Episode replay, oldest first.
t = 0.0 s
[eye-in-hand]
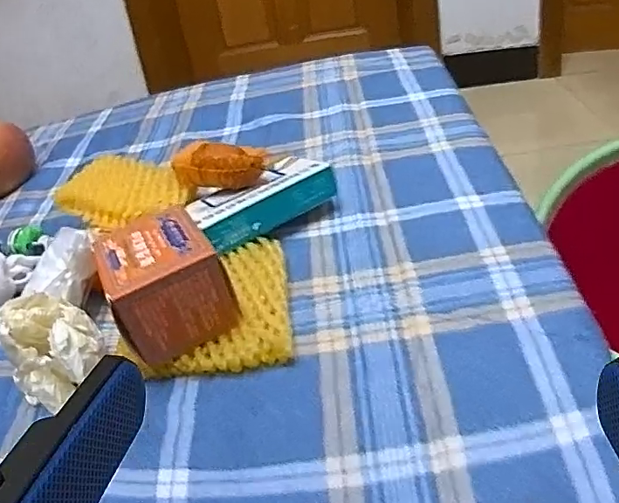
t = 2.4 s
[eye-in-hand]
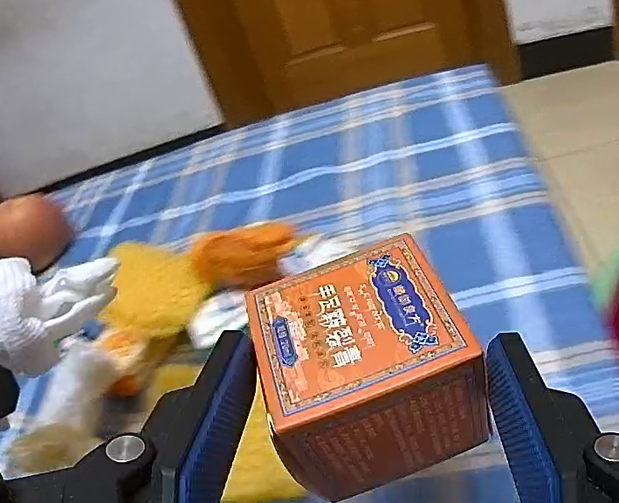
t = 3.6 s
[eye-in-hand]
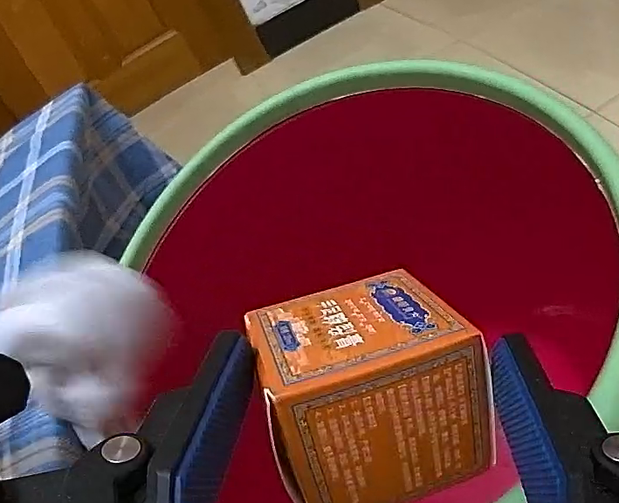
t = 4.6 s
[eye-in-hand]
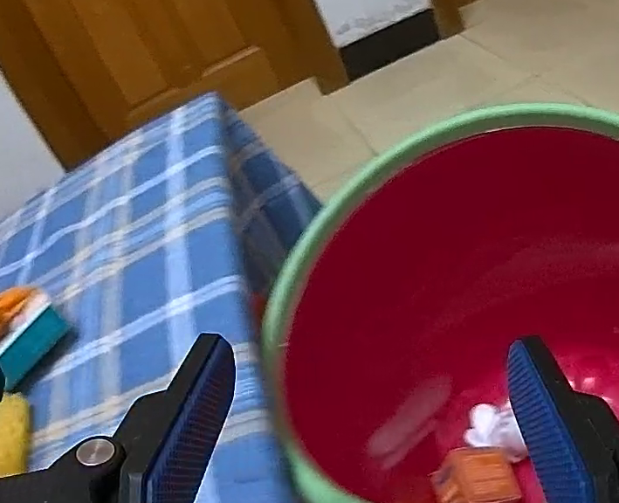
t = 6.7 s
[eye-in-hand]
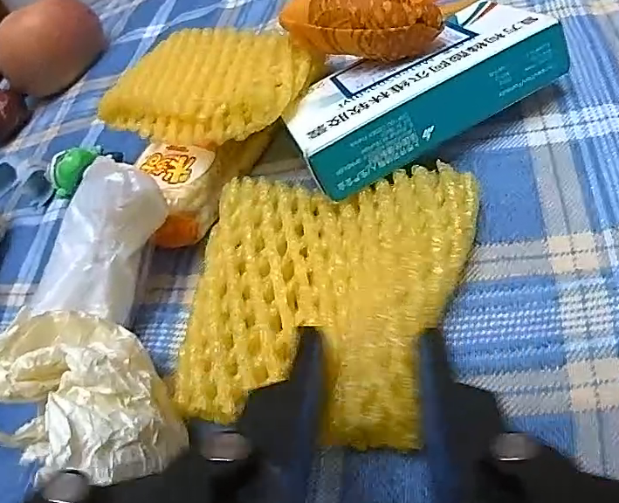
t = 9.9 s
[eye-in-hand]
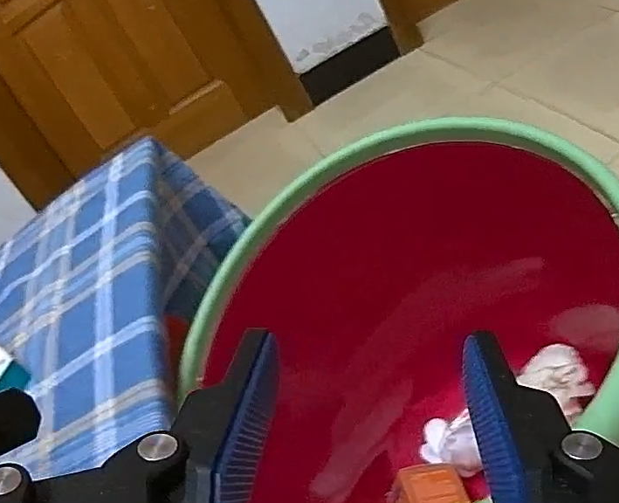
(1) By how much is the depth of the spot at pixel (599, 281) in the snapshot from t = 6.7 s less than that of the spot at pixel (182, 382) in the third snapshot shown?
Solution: 16.0 centimeters
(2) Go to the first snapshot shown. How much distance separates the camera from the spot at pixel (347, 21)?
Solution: 177.9 centimeters
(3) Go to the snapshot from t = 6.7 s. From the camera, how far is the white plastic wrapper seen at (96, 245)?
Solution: 14.9 centimeters
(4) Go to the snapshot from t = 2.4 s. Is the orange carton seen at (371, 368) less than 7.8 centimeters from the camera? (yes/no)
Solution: No
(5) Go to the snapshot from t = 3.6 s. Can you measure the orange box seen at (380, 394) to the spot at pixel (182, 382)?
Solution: 19.7 centimeters
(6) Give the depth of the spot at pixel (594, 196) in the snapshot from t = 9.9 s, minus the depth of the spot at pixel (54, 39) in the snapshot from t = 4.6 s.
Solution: -139.4 centimeters
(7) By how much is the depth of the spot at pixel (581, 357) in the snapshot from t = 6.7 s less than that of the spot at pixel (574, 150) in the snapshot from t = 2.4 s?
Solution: 111.4 centimeters
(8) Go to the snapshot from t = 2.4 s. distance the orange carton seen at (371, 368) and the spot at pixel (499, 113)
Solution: 31.1 centimeters
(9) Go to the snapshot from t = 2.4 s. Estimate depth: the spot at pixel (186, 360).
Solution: 28.5 centimeters
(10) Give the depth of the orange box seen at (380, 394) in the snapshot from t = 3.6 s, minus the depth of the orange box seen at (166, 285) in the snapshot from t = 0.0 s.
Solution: -10.1 centimeters
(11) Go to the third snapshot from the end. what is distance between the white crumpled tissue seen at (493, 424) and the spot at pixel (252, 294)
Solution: 24.0 centimeters
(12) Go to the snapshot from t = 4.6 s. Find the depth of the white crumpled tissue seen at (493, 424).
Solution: 39.5 centimeters
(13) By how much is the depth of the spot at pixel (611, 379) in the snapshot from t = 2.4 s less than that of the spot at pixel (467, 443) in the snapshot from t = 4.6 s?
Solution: 23.0 centimeters
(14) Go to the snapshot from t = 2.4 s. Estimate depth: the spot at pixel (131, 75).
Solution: 165.1 centimeters
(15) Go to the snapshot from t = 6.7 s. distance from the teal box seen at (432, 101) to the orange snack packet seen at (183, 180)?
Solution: 8.6 centimeters
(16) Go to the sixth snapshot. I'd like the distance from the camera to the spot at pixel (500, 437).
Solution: 8.6 centimeters
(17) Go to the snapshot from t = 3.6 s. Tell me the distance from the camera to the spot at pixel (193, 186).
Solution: 28.1 centimeters
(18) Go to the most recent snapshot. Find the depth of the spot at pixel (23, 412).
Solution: 16.0 centimeters
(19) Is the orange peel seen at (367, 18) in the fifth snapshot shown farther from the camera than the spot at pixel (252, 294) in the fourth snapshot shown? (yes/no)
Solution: No
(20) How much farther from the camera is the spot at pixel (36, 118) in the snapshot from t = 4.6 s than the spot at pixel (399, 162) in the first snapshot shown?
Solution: 119.2 centimeters
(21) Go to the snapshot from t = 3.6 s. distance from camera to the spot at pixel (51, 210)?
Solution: 28.5 centimeters
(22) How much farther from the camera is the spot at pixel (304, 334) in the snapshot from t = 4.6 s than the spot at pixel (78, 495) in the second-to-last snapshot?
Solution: 22.2 centimeters
